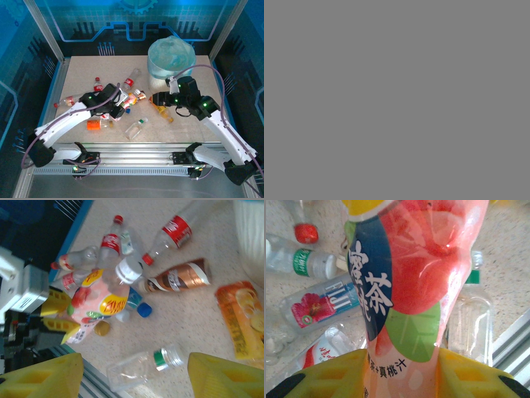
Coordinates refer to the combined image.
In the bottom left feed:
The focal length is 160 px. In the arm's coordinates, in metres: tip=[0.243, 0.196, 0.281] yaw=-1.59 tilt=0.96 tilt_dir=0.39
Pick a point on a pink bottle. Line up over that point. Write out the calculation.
Pink bottle: pixel (99, 294)
Going straight down, the gripper lands at: (205, 364)
Gap right in the picture ≈ -0.086 m
Gap up in the picture ≈ 0.084 m
Picture right, in the arm's axes = (cos(yaw), sin(yaw)) = (cos(-1.59), sin(-1.59)) = (-0.019, -1.000)
Picture up, in the arm's axes = (-sin(yaw), cos(yaw)) = (1.000, -0.019)
Move = gap right × picture right + gap up × picture up = -0.086 × (-0.019, -1.000) + 0.084 × (1.000, -0.019) = (0.086, 0.084) m
New position = tip + move = (0.243, 0.196) + (0.086, 0.084) = (0.329, 0.280) m
Length of the move = √(0.086² + 0.084²) = 0.120 m
Lined up before the move (within 0.02 m)? 0.120 ≥ 0.02, so no
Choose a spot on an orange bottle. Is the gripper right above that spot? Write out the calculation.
Orange bottle: pixel (241, 317)
Going straight down, the gripper lands at: (205, 364)
Gap right in the picture ≈ 0.072 m
Gap up in the picture ≈ 0.066 m
Picture right, in the arm's axes = (cos(yaw), sin(yaw)) = (cos(-1.59), sin(-1.59)) = (-0.019, -1.000)
Picture up, in the arm's axes = (-sin(yaw), cos(yaw)) = (1.000, -0.019)
Move = gap right × picture right + gap up × picture up = 0.072 × (-0.019, -1.000) + 0.066 × (1.000, -0.019) = (0.065, -0.073) m
New position = tip + move = (0.243, 0.196) + (0.065, -0.073) = (0.308, 0.123) m
Length of the move = √(0.065² + (-0.073)²) = 0.098 m
Lined up (within 0.02 m)? 0.098 ≥ 0.02, so no
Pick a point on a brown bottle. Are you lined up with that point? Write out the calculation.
Brown bottle: pixel (177, 278)
Going straight down, the gripper lands at: (205, 364)
Gap right in the picture ≈ -0.018 m
Gap up in the picture ≈ 0.164 m
Picture right, in the arm's axes = (cos(yaw), sin(yaw)) = (cos(-1.59), sin(-1.59)) = (-0.019, -1.000)
Picture up, in the arm's axes = (-sin(yaw), cos(yaw)) = (1.000, -0.019)
Move = gap right × picture right + gap up × picture up = -0.018 × (-0.019, -1.000) + 0.164 × (1.000, -0.019) = (0.164, 0.015) m
New position = tip + move = (0.243, 0.196) + (0.164, 0.015) = (0.407, 0.211) m
Length of the move = √(0.164² + 0.015²) = 0.165 m
Lined up (within 0.02 m)? 0.165 ≥ 0.02, so no
